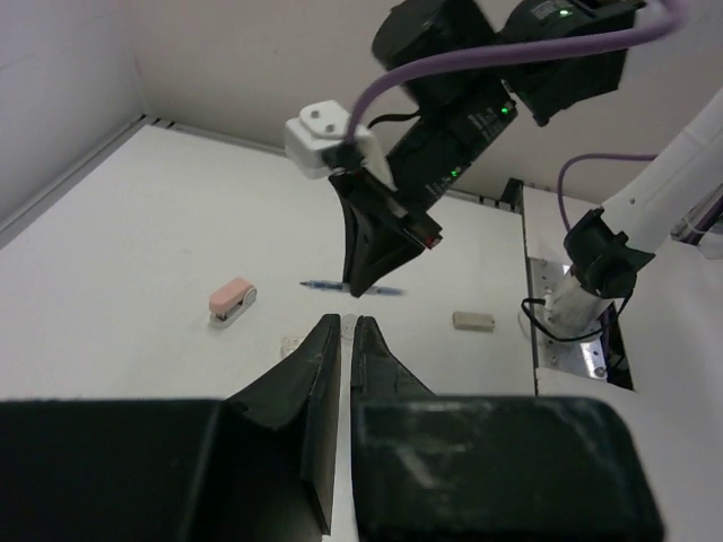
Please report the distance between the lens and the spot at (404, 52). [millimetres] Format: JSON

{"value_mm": 277}

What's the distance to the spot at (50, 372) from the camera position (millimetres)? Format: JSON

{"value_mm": 454}

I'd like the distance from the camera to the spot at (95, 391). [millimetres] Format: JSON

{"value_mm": 449}

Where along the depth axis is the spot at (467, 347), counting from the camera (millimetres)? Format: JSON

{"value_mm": 562}

